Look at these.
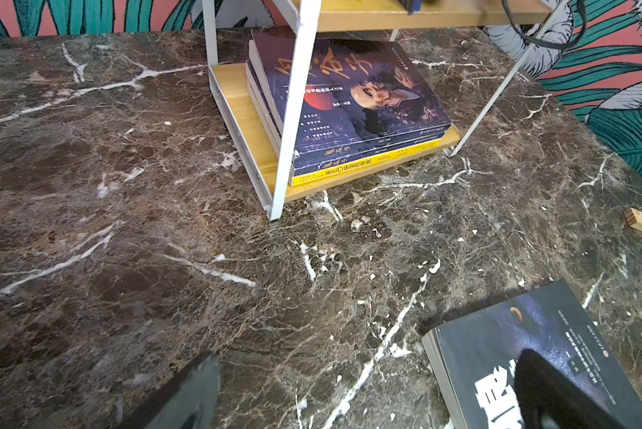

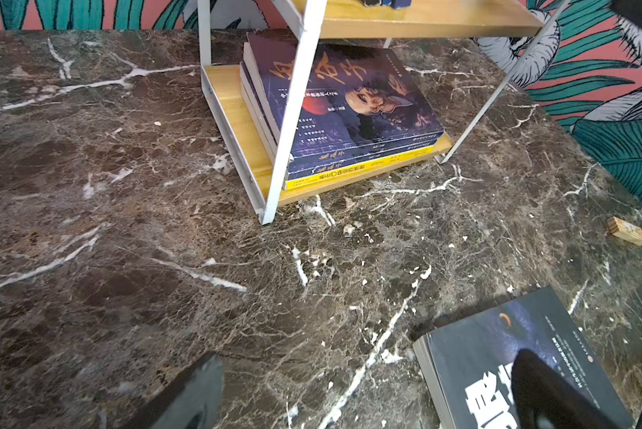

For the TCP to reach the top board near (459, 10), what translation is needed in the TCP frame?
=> 3.4 inches right; 4.0 inches up; 9.4 inches forward
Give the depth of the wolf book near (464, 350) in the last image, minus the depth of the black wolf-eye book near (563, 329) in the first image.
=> -1.8 inches
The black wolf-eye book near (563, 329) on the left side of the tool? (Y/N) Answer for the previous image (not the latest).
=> N
